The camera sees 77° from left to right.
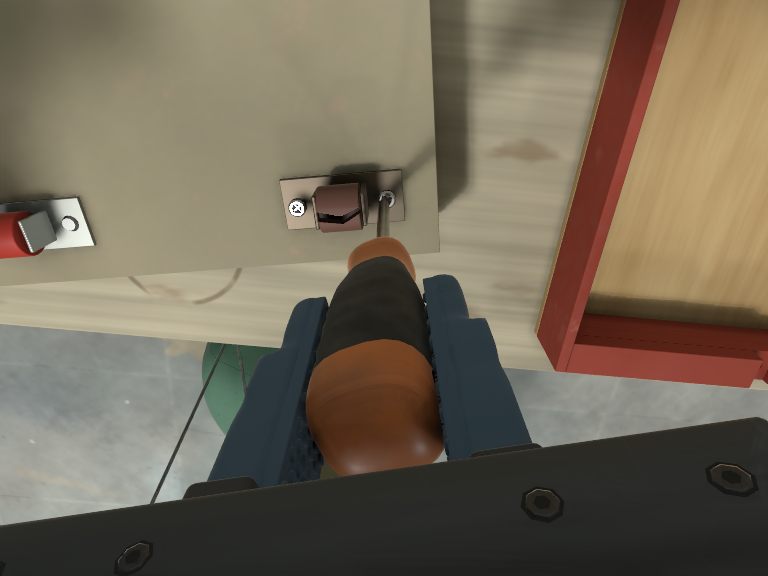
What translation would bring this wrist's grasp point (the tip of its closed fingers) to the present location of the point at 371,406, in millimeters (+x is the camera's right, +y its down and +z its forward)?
(-1, 16, -55)

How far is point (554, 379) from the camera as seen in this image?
1381 mm

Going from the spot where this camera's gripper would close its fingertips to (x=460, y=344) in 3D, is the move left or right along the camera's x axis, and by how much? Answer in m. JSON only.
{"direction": "right", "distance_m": 0.019}

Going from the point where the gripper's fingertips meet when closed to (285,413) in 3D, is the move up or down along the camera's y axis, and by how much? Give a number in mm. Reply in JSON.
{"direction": "down", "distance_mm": 18}

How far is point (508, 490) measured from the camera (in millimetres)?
58

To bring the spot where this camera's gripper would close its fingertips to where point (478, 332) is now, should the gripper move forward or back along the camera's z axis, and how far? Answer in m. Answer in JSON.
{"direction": "back", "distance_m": 0.040}

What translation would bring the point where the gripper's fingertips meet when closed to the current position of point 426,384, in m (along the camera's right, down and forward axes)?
(0.010, 0.012, -0.051)

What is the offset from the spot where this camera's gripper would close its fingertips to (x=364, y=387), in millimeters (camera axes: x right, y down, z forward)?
(-3, 12, -54)

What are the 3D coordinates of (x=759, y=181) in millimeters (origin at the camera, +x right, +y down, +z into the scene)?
(274, -78, 350)

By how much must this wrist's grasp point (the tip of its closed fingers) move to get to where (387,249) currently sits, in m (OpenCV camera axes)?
(0.002, -0.022, 0.020)

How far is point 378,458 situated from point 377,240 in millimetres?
94

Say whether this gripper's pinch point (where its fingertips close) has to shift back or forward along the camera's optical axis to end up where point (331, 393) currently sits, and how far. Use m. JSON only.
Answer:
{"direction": "back", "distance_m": 0.052}

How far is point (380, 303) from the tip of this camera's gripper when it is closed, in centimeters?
2.8

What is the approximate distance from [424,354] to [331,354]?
0.02 metres

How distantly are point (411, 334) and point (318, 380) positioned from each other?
0.03m

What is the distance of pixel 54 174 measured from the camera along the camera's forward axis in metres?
0.29

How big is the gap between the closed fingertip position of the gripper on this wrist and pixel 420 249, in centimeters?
16.3

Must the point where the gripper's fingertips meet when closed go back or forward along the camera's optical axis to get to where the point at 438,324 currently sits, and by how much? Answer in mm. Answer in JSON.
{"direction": "back", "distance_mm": 32}

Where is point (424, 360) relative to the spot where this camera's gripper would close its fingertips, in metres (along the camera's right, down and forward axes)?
(0.010, 0.008, -0.044)

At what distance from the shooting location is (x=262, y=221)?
304 millimetres
